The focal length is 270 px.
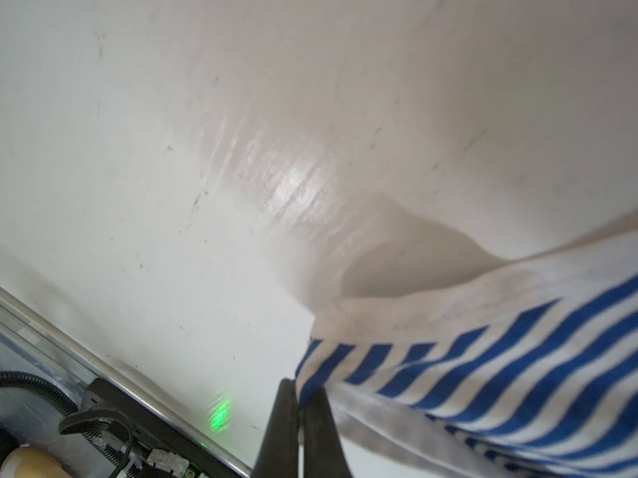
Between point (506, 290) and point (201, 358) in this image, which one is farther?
point (201, 358)

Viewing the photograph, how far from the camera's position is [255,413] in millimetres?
172

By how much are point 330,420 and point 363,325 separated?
3.5 centimetres

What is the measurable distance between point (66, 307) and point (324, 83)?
209mm

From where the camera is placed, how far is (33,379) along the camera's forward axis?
0.182 metres

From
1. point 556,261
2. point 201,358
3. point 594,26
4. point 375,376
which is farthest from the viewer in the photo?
point 201,358

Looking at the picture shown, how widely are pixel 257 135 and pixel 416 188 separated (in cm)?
5.1

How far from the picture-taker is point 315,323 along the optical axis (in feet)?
0.369

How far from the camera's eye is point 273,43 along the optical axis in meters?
0.073

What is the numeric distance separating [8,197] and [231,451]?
0.213 metres

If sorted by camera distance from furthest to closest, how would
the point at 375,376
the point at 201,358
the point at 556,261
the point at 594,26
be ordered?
the point at 201,358
the point at 375,376
the point at 556,261
the point at 594,26

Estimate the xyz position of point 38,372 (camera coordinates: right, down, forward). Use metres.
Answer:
(-0.247, 0.110, 0.223)

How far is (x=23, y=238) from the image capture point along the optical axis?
5.68 inches

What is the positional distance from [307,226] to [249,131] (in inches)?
1.37

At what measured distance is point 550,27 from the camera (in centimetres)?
6.1

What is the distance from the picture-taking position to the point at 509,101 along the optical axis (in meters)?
0.068

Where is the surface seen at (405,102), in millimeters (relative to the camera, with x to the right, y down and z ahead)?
(22, -33, 73)

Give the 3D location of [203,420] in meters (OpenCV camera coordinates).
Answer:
(-0.086, 0.126, 0.195)

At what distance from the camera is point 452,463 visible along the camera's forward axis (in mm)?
115

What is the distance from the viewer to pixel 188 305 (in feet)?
0.438

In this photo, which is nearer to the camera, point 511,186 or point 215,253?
point 511,186

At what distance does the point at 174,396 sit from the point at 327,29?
222mm

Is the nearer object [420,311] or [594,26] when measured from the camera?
[594,26]
